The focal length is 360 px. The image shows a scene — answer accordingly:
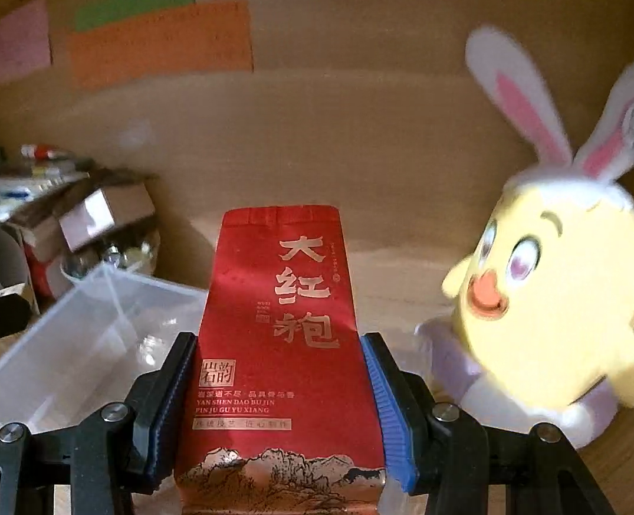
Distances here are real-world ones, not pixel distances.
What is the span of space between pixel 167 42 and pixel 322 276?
0.865ft

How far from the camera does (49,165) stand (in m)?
0.30

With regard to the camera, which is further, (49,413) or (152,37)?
(152,37)

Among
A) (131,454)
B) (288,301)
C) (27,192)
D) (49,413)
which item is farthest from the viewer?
(27,192)

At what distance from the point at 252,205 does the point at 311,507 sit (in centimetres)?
28.8

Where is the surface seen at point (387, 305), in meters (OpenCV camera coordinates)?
(0.071, 0.048, 0.360)

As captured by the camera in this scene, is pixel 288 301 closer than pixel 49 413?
Yes

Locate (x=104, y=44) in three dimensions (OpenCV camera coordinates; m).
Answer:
(-0.199, -0.207, 0.262)

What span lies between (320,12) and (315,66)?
4.5 centimetres

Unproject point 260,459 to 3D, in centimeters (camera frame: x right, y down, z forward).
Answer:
(-1.2, 4.8, 7.7)

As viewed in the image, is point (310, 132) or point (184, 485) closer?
point (184, 485)

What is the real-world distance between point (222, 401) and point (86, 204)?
11.07 inches

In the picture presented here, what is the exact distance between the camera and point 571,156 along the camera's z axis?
7.80 inches

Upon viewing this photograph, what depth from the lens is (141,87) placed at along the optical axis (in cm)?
28.5

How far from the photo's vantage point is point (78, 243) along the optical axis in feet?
0.97

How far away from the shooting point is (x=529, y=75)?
19.3 centimetres

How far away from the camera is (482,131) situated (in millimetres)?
256

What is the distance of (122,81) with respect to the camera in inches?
11.17

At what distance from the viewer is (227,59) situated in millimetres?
262

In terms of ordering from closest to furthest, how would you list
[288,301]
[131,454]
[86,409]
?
[131,454] < [288,301] < [86,409]

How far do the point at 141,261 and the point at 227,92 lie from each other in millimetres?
171

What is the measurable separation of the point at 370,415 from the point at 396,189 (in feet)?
0.78

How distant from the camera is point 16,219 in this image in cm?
25.8
